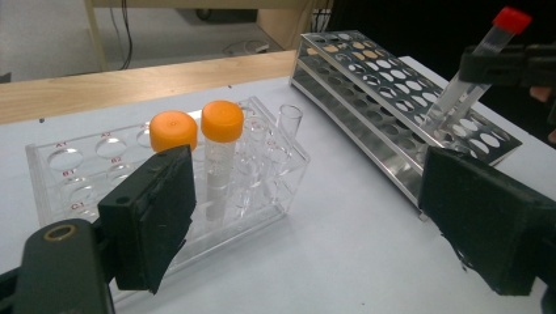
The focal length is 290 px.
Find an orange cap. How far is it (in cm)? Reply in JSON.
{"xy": [223, 114], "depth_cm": 13.8}
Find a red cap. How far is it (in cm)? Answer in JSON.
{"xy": [512, 20], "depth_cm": 19.7}
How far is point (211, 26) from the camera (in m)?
2.096
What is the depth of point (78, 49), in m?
1.583
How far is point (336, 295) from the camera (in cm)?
21.2
